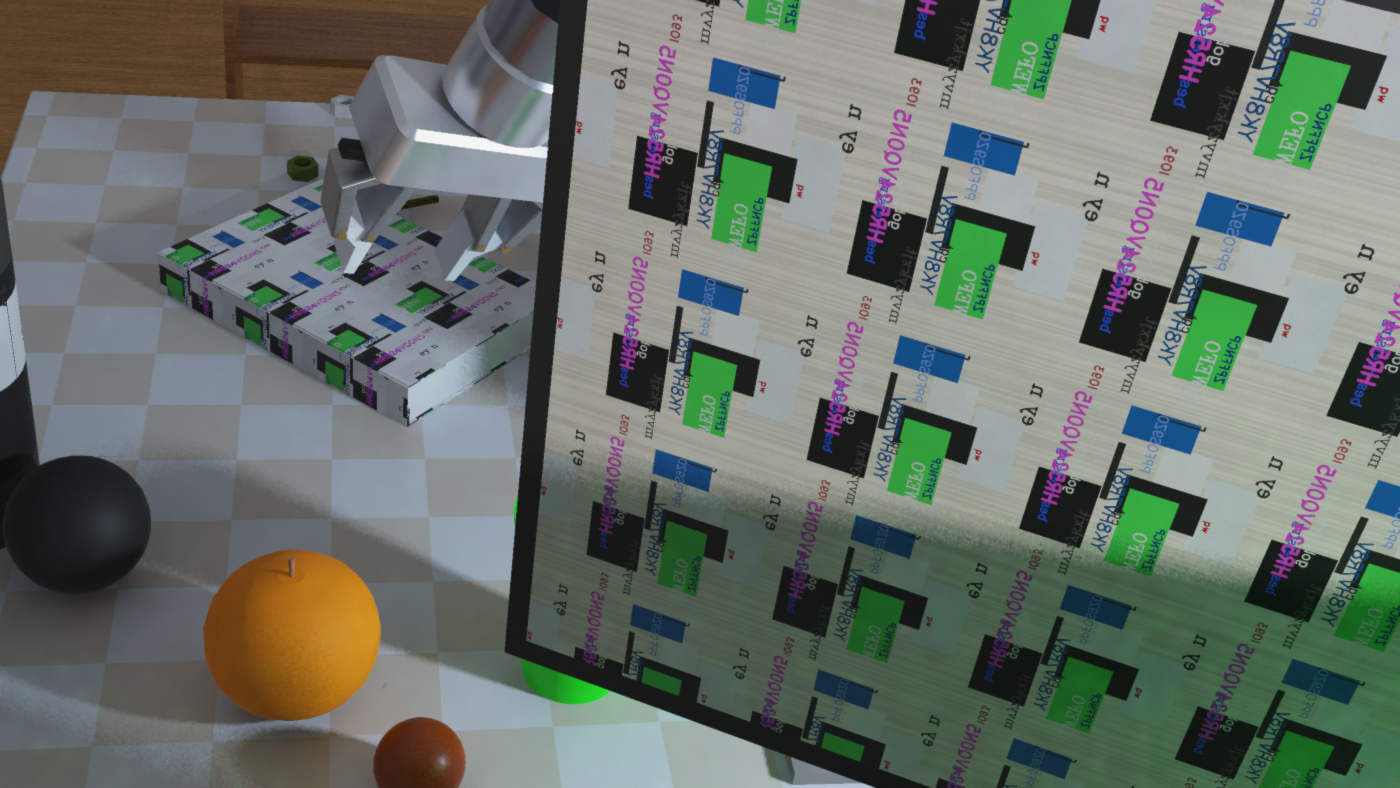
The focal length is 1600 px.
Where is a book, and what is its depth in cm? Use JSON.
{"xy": [361, 318], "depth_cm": 95.6}
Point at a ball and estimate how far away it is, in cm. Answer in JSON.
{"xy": [419, 756], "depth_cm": 67.9}
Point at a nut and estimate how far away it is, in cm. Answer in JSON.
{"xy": [341, 106], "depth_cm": 122.1}
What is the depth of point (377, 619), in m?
0.729
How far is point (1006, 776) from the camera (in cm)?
57.6
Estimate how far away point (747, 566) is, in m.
0.567
